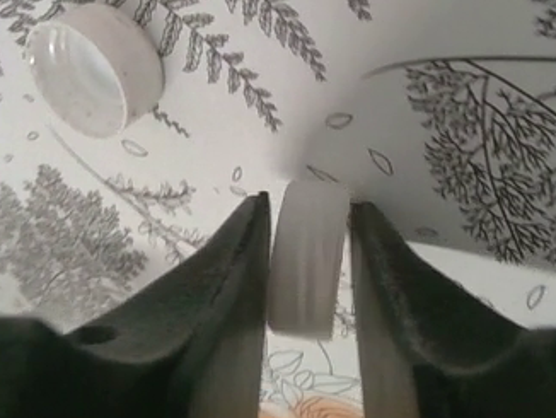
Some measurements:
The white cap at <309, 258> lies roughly 0.6 in from the fingertips.
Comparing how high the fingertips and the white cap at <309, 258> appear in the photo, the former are higher.
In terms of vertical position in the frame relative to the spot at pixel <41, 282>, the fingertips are further up.
